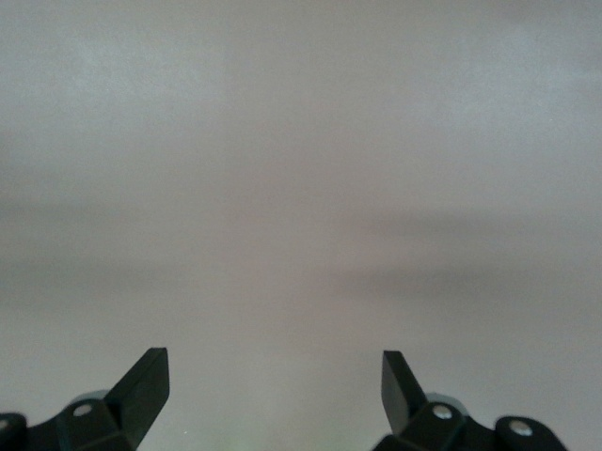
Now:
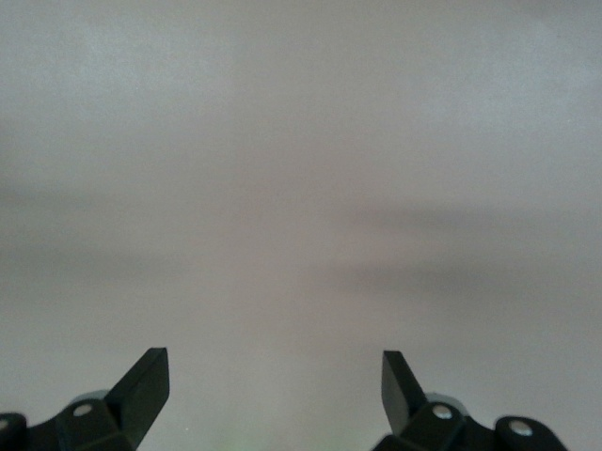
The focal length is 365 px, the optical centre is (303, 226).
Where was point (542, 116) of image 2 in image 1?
[524, 116]
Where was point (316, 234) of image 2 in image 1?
[308, 235]
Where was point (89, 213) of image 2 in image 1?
[87, 220]
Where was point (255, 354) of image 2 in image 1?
[251, 354]
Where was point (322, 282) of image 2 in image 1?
[314, 282]
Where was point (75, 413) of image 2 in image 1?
on the gripper
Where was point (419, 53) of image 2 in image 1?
[403, 58]
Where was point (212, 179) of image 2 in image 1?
[205, 184]
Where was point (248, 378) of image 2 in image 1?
[245, 378]
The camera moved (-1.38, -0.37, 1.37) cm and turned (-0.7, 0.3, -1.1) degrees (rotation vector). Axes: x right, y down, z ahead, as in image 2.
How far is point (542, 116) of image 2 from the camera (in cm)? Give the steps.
In image 1: (524, 116)
Lens distortion: small
Corrected for the turn = (524, 116) rotated by (0.7, -0.3, 1.1) degrees = (524, 116)
Shift in x = 524 − 542 = -18 px
Pixels from centre = 524 − 303 = 221 px
Depth = (focal length × move right − pixels from centre × move ahead) / shift = (365 × (-1.38) − 221 × 1.37) / (-18) = (-503.7 − 302.77) / (-18) = -806.47 / (-18) = 44.8 cm
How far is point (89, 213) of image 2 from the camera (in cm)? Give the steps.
In image 1: (87, 220)
Lens distortion: small
Corrected for the turn = (87, 220) rotated by (0.7, -0.3, 1.1) degrees = (85, 211)
Shift in x = 85 − 89 = -4 px, too small to triangulate
Depth by eye ≈ 47.7 cm
